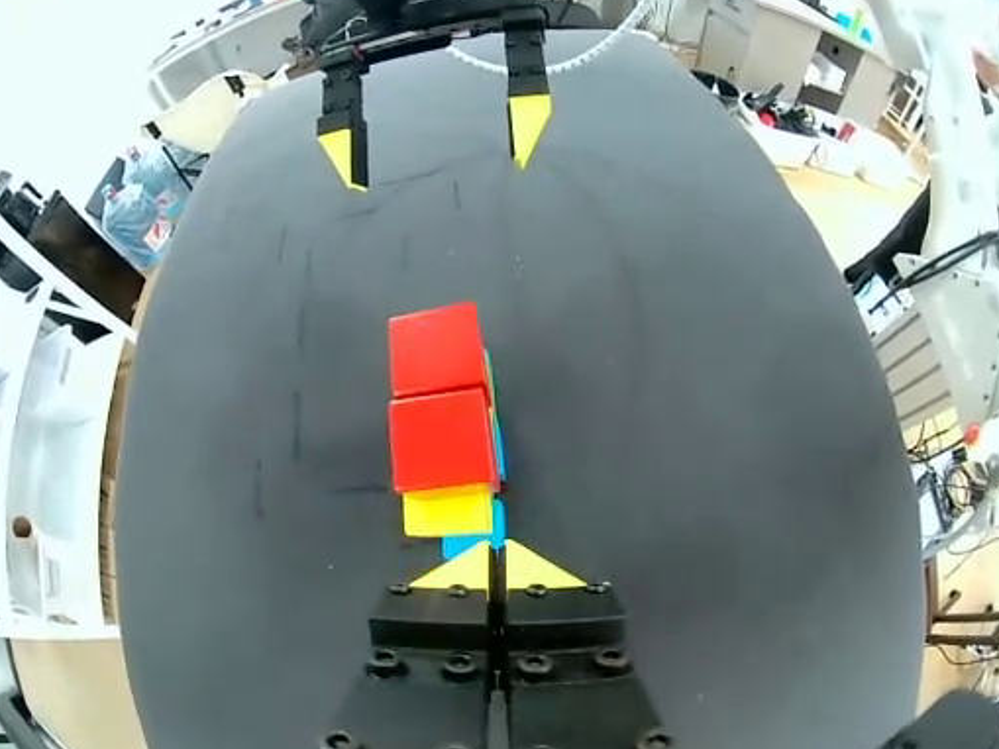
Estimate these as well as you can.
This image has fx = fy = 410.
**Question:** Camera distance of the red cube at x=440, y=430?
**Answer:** Relative to the camera, the red cube at x=440, y=430 sits at a depth of 0.125 m.

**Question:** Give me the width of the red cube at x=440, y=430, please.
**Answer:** From the image, the width of the red cube at x=440, y=430 is estimated at 0.031 m.

